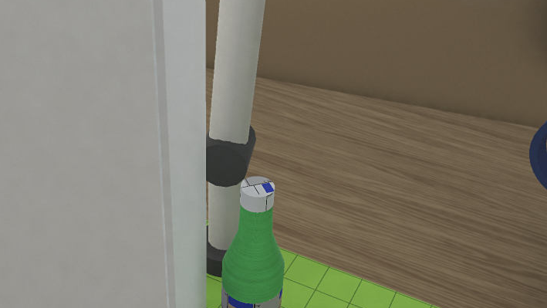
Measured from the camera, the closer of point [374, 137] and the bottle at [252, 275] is the bottle at [252, 275].
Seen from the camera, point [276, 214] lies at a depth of 2.29 meters.
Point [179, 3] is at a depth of 0.31 meters.
